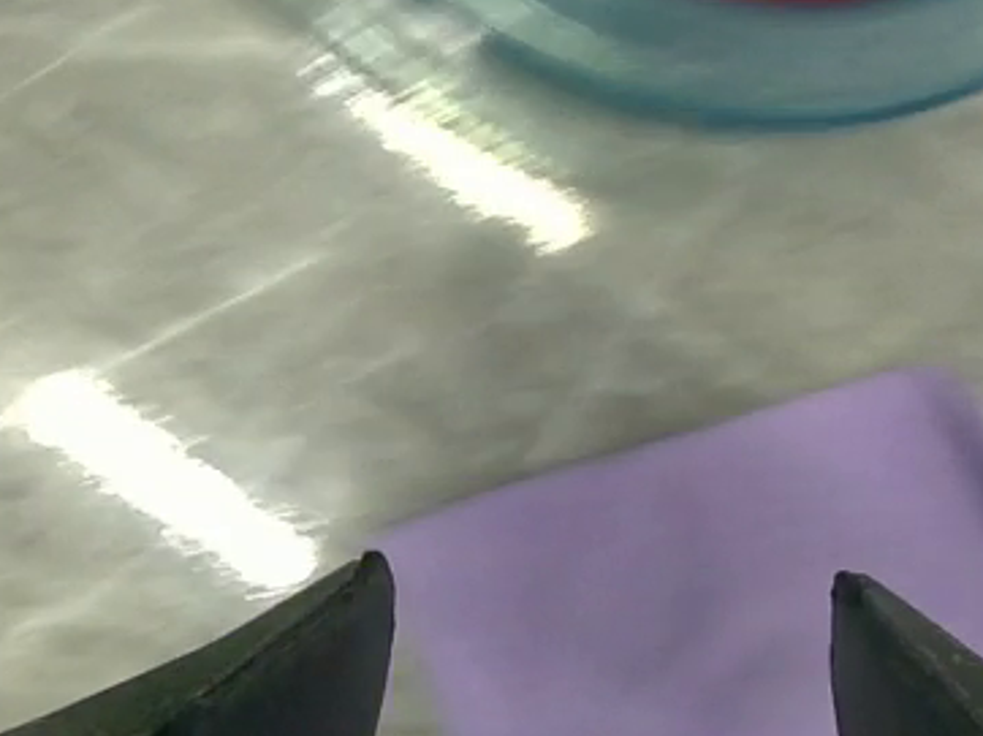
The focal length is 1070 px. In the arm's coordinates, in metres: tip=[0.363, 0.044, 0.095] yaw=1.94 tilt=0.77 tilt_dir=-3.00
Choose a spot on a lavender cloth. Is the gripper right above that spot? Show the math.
Lavender cloth: pixel (620, 615)
Spot straight below the gripper: (543, 498)
Offset right in the image: about 0.017 m
Offset up in the image: about -0.027 m
Image right, in the arm's axes = (cos(yaw), sin(yaw)) = (cos(1.94), sin(1.94)) = (-0.361, 0.933)
Image up, in the arm's axes = (-sin(yaw), cos(yaw)) = (-0.933, -0.361)
Move = offset right * image right + offset up * image up = 0.017 * (-0.361, 0.933) + (-0.027) * (-0.933, -0.361) = (0.019, 0.026) m
New position = tip + move = (0.363, 0.044) + (0.019, 0.026) = (0.382, 0.070) m
Distance to move = sqrt(0.019^2 + 0.026^2) = 0.032 m
Lined up (within 0.02 m)? 0.032 >= 0.02, so no
